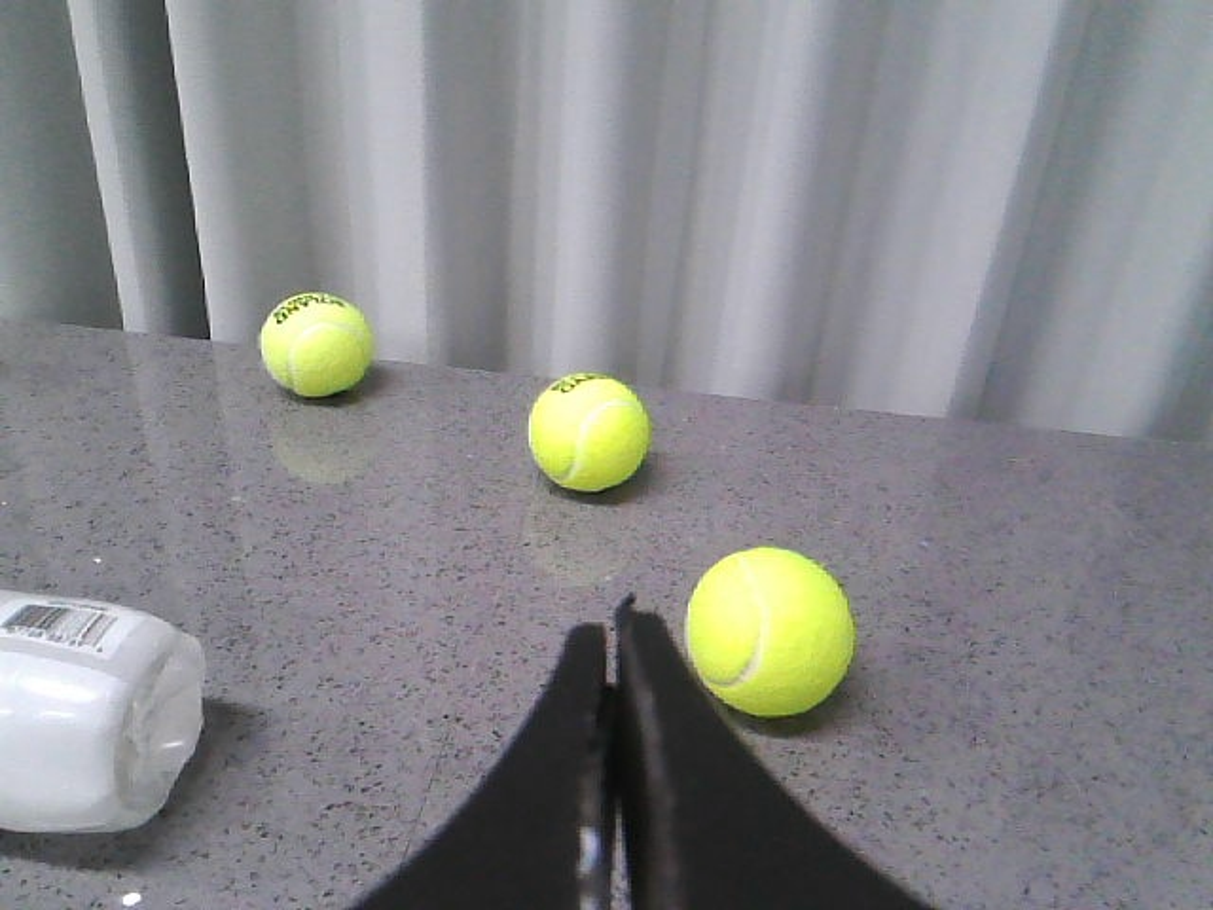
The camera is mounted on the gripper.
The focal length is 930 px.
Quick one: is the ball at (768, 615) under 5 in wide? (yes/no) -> yes
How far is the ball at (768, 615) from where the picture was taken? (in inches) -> 14.0
